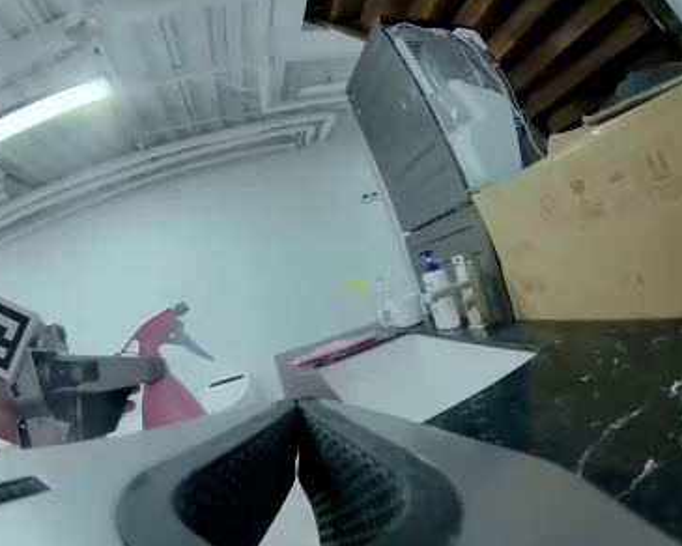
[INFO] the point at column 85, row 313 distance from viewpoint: 6.6 ft
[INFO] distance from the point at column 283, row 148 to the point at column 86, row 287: 7.9 ft
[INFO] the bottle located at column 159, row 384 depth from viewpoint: 0.8 ft
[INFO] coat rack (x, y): not in frame
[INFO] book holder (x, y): not in this picture
